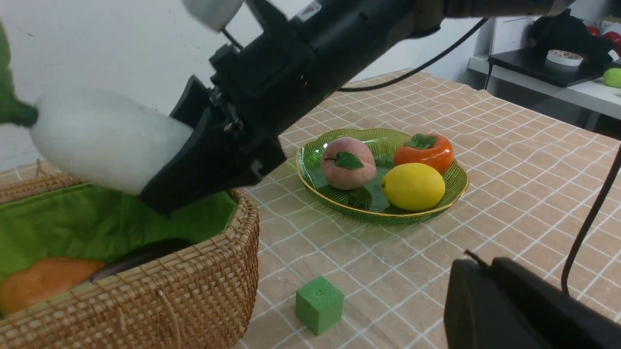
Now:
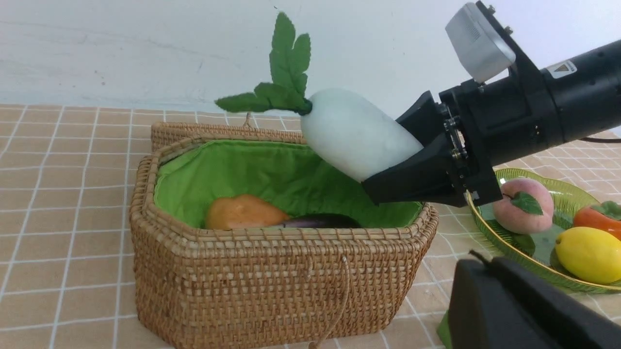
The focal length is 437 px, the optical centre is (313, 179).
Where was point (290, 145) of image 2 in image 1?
[76, 187]
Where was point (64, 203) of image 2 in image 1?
out of view
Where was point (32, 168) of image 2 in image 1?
out of view
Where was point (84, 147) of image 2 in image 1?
out of view
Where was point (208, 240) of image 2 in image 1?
out of view
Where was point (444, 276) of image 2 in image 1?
[293, 257]
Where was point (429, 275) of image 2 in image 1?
[279, 262]
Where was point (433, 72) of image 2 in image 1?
hidden
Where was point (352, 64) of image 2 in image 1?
[148, 72]
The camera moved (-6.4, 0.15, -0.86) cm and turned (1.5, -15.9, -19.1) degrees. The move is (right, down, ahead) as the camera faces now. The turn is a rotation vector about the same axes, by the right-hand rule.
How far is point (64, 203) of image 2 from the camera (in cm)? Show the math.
In image 1: out of view, so can't triangulate
Depth ≈ 48.0 cm
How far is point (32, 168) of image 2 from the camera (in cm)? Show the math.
In image 1: out of view, so can't triangulate
Depth ≈ 52.0 cm
